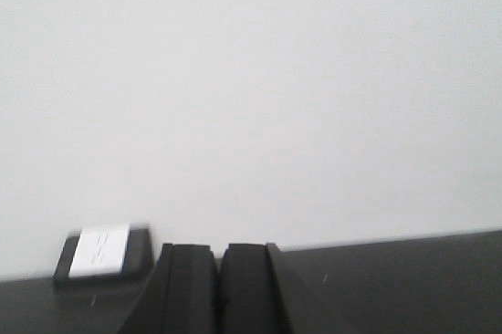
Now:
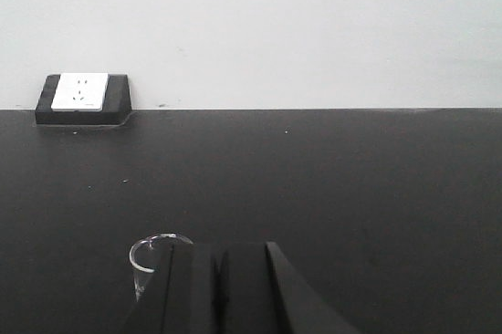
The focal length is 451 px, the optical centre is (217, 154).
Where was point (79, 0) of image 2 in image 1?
[95, 162]
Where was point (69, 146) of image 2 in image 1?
[88, 320]
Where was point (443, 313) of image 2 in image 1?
out of view
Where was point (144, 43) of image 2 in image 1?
[161, 194]
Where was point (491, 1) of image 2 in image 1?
out of view
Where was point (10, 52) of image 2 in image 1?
[29, 220]
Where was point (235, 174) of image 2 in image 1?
out of view
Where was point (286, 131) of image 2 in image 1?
[322, 274]
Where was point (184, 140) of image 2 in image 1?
hidden
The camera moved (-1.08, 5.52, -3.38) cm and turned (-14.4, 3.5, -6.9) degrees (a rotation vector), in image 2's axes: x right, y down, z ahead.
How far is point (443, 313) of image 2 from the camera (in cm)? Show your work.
Same point in image 1: out of view, so can't triangulate
Depth ~ 34.8 cm
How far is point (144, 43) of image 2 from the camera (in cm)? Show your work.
Same point in image 1: (161, 194)
Lens distortion: small
Without the rotation = (161, 194) rotated by (14.4, -3.5, 6.9) degrees = (134, 71)
Disparity in y = 71 - 43 = 28 px
Pixels from centre = 71 - 154 = -83 px
Depth = (focal length * move down - pixels from centre * move ahead) / disparity = (451 * 5.52 - (-83) * (-3.38)) / 28 = (2489.52 - 280.54) / 28 = 2208.98 / 28 = 78.9 cm
